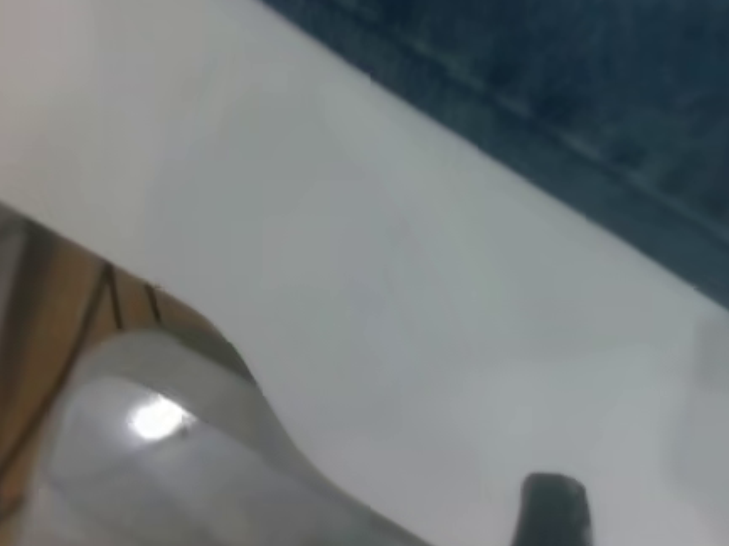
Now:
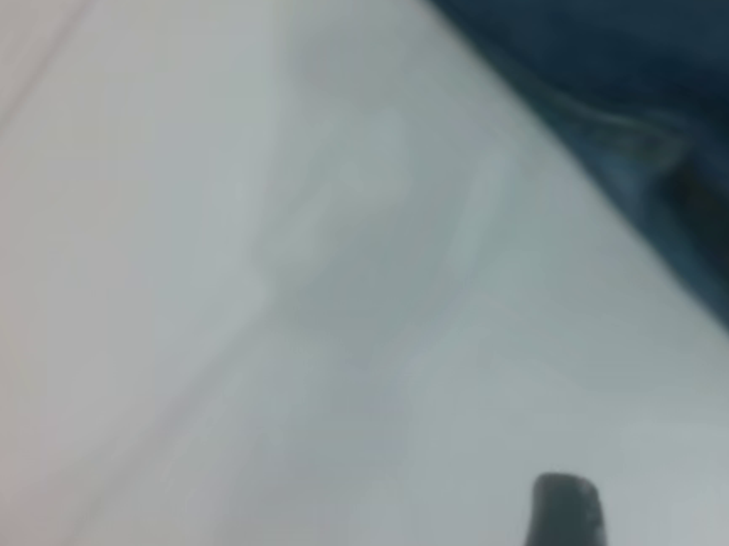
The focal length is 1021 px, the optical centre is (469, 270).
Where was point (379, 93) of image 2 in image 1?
out of view
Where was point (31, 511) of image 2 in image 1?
out of view
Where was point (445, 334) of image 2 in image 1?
out of view
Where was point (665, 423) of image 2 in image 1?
out of view
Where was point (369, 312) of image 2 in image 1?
out of view
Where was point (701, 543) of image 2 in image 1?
out of view
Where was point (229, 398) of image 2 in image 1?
out of view
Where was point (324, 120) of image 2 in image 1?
out of view
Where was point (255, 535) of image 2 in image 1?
out of view
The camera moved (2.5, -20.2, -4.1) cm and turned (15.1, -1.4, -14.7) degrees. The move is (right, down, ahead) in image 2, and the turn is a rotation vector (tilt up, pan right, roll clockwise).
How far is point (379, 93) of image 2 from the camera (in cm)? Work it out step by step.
In image 1: out of view, so can't triangulate
Depth by eye ≈ 35.9 cm
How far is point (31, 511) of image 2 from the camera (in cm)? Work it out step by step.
In image 1: out of view, so can't triangulate
Depth by eye ≈ 37.6 cm
